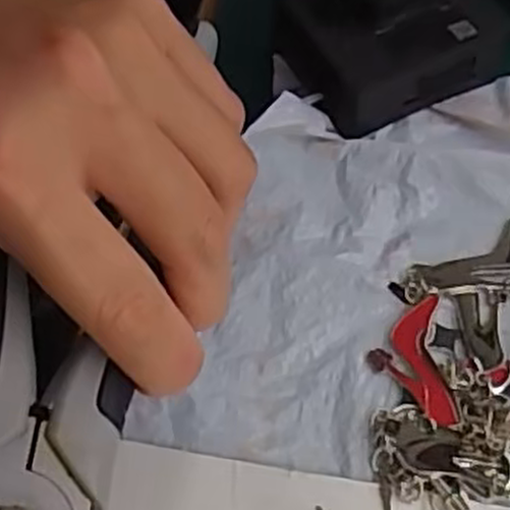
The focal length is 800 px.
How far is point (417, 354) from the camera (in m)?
0.273
